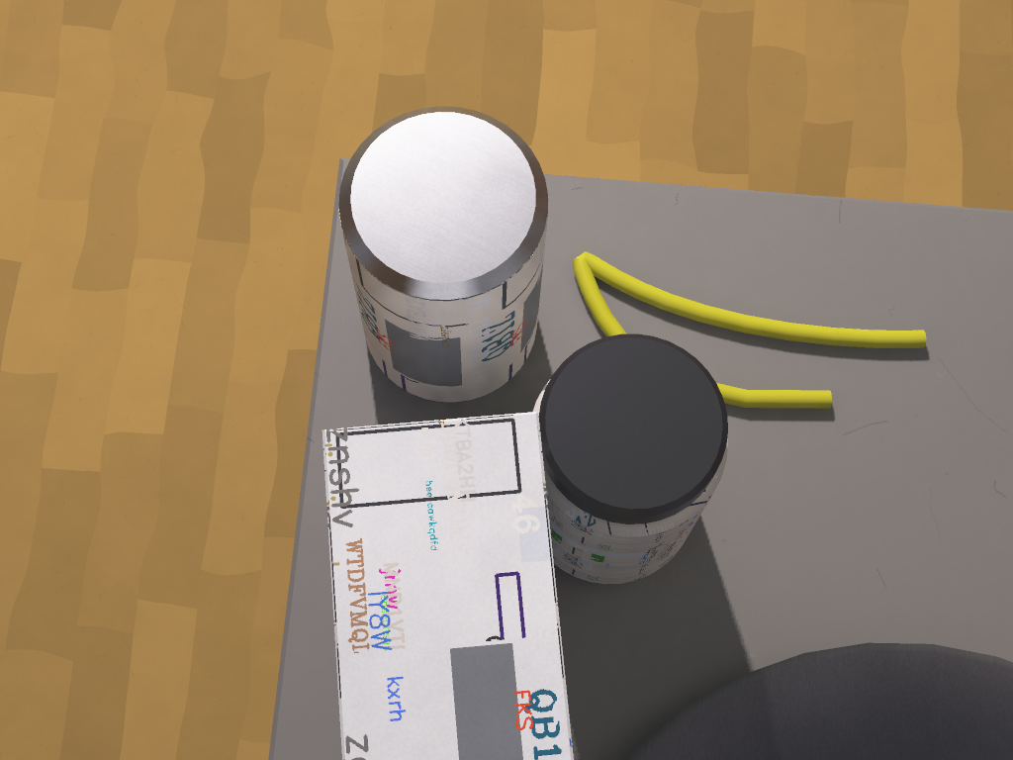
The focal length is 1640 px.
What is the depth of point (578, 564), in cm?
57.1
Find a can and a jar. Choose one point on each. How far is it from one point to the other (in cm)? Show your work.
Can: at (446, 249), depth: about 50.6 cm
Jar: at (628, 454), depth: about 49.9 cm
Offset across the image: about 8.4 cm
Depth offset = 50.6 - 49.9 = 0.7 cm
Total distance = sqrt(offset across the image^2 + depth offset^2) = sqrt(8.4^2 + 0.7^2) = 8.4 cm
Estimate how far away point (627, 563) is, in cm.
55.6
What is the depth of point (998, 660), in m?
0.575
